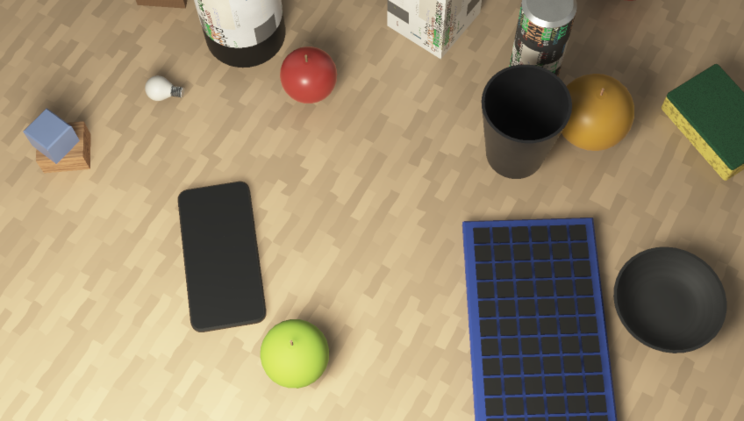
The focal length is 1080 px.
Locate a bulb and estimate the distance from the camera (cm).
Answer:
[161,89], 112.7 cm

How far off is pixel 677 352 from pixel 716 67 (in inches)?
12.29

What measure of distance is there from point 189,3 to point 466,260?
0.431m

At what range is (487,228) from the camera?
1064mm

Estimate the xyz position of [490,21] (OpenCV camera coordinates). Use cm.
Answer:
(13.0, -20.7, 118.1)

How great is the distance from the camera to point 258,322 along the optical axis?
1.042 meters

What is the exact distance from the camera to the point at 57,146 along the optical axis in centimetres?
106.8

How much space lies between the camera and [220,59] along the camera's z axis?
45.69 inches

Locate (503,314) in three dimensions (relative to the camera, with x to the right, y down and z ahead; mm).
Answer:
(125, 99, 1028)

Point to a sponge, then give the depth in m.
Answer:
(711, 118), 1.094 m

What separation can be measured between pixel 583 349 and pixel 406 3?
39.5 cm

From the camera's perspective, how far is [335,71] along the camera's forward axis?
1.118m

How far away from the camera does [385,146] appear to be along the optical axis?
1121 millimetres

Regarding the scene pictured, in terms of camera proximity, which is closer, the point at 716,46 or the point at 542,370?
the point at 542,370

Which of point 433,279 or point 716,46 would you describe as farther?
point 716,46

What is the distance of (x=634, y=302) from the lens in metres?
1.044

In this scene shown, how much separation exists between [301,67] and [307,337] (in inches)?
11.27

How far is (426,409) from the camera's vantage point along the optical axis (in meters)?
1.009

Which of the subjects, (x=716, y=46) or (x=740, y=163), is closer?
(x=740, y=163)
